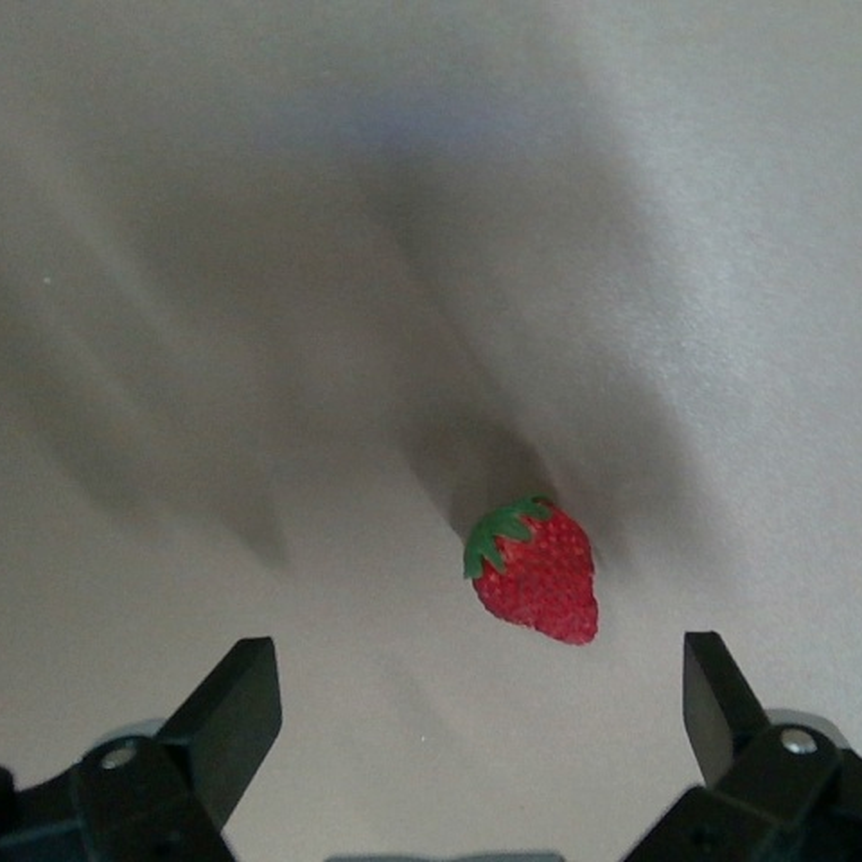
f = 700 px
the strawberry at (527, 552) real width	3 cm.
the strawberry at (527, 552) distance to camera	16 cm.
